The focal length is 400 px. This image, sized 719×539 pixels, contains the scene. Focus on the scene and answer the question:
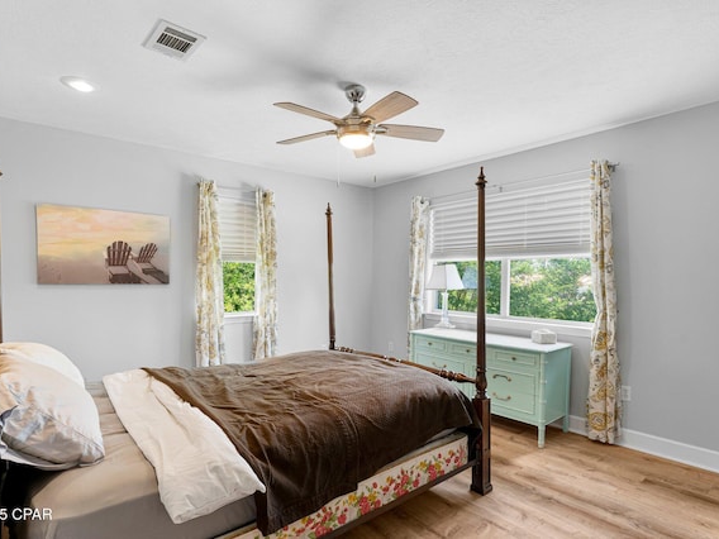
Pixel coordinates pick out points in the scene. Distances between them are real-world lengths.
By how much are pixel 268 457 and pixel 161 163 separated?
3280 millimetres

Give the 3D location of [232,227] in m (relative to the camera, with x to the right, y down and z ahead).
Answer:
(-1.39, -0.47, 4.38)

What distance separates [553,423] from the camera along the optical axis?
3.60 meters

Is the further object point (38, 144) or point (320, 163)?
point (320, 163)

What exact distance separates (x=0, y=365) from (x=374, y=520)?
6.39 feet

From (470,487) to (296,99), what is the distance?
2.86 m

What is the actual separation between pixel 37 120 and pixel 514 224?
4.26 m

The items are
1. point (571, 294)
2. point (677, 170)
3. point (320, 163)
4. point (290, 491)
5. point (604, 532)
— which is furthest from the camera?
point (320, 163)

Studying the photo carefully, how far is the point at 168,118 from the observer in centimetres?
317

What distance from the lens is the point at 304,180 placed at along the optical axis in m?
4.91

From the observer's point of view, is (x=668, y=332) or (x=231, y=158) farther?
(x=231, y=158)

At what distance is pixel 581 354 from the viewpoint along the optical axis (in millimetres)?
3460

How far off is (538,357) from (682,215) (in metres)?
1.49

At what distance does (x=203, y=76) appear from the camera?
249 centimetres

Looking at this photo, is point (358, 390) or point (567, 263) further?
point (567, 263)

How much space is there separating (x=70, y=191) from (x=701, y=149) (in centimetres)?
497

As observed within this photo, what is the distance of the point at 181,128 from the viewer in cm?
339

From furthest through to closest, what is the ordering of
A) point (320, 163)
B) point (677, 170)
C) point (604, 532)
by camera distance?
point (320, 163) > point (677, 170) > point (604, 532)

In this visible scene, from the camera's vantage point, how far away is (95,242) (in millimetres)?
3533

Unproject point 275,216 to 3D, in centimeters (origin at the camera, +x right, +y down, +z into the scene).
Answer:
(-97, -61, 464)

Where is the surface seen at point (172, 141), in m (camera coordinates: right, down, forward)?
(-1.72, -1.19, 3.71)

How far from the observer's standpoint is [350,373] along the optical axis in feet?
8.32

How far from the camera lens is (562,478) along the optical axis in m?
2.66
